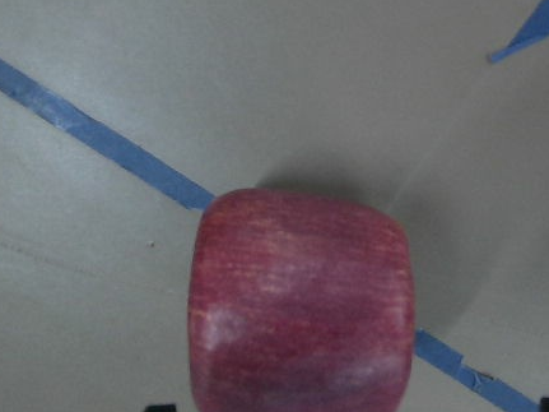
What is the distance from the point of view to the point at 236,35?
20.7 cm

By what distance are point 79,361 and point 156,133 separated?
0.096 m

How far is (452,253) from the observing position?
0.218 metres

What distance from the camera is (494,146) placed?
208 mm

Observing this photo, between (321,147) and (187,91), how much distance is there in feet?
0.169

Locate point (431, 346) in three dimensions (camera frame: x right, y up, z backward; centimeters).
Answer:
(6.0, -5.4, -22.6)

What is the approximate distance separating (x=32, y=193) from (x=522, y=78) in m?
0.182

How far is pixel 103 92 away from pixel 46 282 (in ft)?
0.251

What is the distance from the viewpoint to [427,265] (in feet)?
0.720

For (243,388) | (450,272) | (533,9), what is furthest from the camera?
(450,272)

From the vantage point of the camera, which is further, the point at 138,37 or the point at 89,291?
the point at 89,291

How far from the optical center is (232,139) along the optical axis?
215 mm

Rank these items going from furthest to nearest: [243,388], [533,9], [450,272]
[450,272], [533,9], [243,388]

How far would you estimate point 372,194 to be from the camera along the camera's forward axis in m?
0.215

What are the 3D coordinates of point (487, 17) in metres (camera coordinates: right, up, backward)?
(0.073, 0.065, -0.199)

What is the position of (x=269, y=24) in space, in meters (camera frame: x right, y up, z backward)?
(-0.002, 0.063, -0.205)

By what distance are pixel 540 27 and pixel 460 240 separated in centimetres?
8.0

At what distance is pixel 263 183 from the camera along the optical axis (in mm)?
218

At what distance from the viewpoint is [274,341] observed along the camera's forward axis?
6.35 inches

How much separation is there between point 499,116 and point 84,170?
151 mm

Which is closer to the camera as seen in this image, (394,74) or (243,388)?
(243,388)

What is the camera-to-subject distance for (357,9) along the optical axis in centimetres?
20.2

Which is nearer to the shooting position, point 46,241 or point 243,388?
point 243,388
